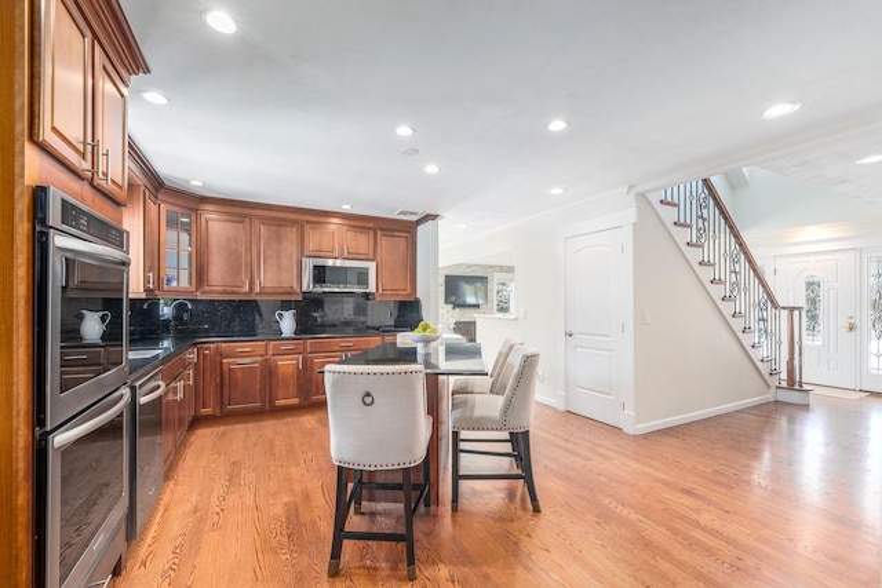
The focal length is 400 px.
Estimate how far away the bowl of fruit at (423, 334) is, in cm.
276.6
